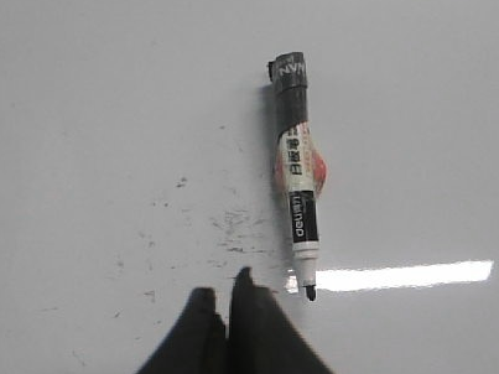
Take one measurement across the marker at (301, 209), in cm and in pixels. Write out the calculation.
Physical size ≈ 13.5 cm
Edges: (292, 52), (307, 296)
Size in pixels = √((307 - 292)² + (296 - 52)²) = 244 px
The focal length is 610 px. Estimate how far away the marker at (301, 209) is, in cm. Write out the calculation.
Distance from the camera = focal length · physical size / size in pixels = 610 · 13.5 / 244 = 33.8 cm
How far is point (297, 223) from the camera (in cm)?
32.3
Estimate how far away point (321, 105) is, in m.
0.362
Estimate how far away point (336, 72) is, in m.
0.366
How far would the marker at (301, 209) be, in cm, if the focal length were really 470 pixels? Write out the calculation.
Distance from the camera = focal length · physical size / size in pixels = 470 · 13.5 / 244 = 26.0 cm
